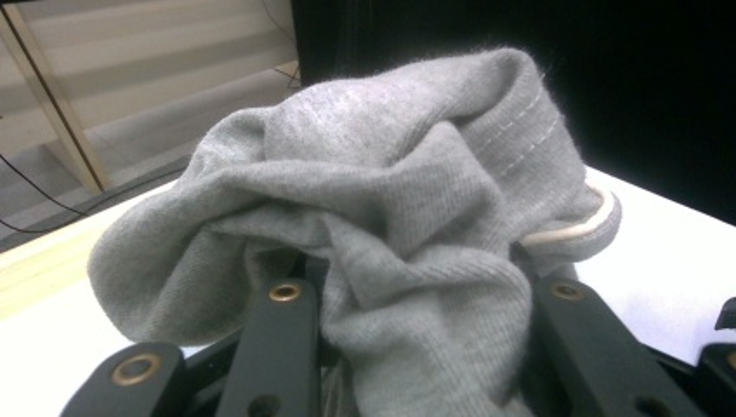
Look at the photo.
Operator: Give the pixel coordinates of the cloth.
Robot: (391, 174)
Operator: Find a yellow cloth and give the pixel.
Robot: This photo doesn't show any yellow cloth.
